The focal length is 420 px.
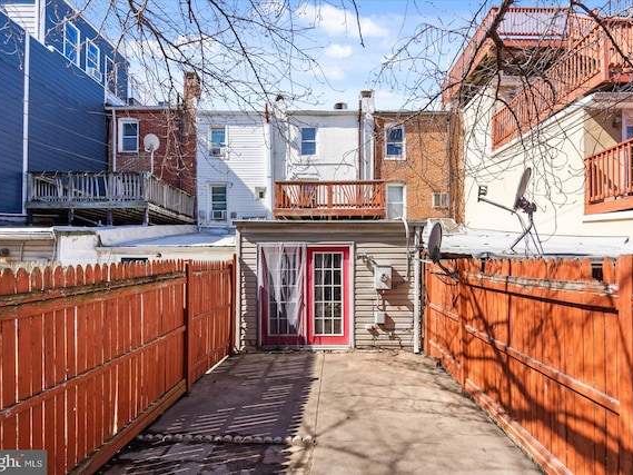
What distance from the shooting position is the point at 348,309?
27.1ft

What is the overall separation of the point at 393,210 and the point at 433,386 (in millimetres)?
11630

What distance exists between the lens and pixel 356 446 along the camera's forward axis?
13.1ft

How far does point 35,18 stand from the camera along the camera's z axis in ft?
47.8

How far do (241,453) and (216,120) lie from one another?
50.0ft

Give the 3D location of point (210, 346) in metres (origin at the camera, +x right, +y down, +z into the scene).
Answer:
(-1.72, 1.78, 6.97)

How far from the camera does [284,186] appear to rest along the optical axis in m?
11.9

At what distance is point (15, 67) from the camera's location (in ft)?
45.4

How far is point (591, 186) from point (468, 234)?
3.18 meters

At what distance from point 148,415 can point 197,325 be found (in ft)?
6.28

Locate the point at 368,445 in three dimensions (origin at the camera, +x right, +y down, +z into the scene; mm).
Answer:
(497, 1973, 4014)

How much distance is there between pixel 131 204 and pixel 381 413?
1103 cm

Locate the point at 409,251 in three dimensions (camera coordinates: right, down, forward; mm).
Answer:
(1804, 278, 8141)

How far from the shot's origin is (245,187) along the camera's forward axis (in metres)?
17.1

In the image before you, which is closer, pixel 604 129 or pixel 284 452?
pixel 284 452

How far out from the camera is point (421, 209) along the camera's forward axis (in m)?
16.9

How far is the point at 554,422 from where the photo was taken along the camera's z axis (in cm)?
333

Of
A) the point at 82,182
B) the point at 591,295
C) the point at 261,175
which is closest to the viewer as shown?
the point at 591,295

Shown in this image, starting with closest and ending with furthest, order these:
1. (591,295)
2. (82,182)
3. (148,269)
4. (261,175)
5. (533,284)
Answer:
(591,295) → (533,284) → (148,269) → (82,182) → (261,175)

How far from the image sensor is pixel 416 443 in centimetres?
403

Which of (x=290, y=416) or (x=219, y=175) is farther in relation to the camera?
(x=219, y=175)

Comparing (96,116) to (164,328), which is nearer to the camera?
(164,328)

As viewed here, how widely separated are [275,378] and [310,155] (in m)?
12.1
